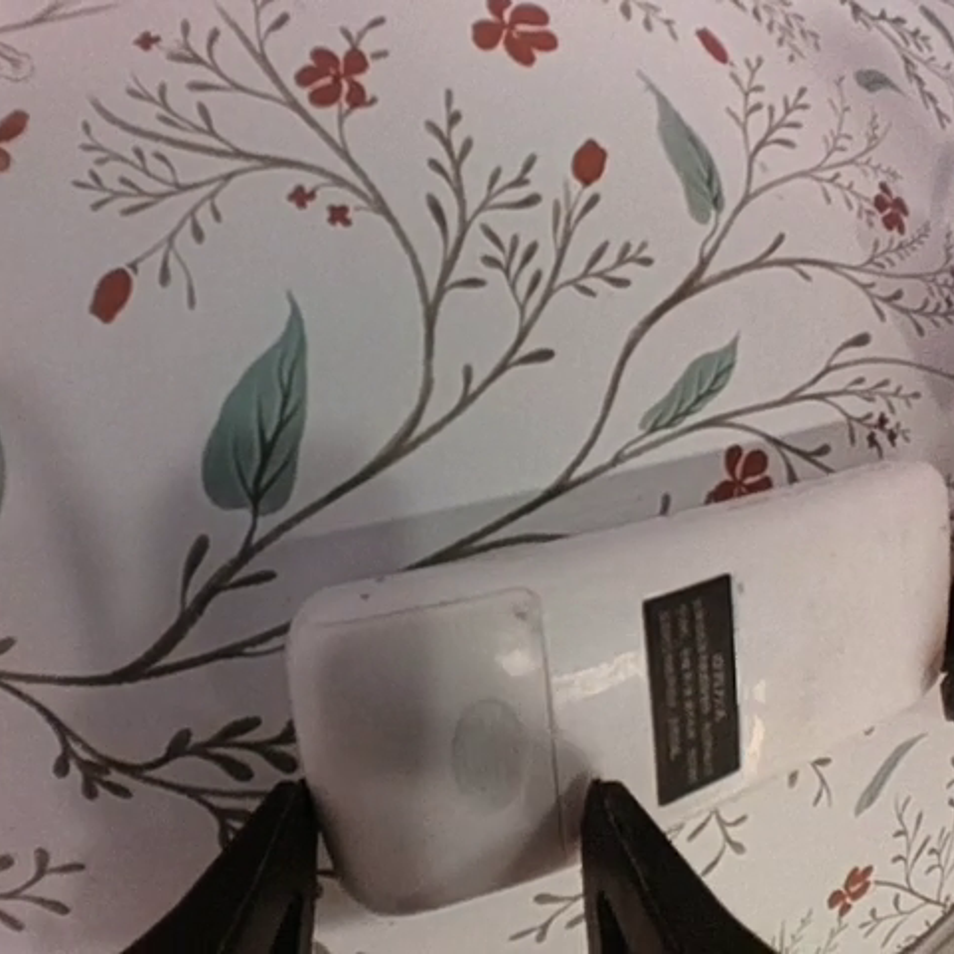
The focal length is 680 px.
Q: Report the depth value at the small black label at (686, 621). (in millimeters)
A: 97 millimeters
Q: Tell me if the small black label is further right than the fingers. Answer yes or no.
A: yes
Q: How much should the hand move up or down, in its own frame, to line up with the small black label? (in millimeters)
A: 24 millimeters up
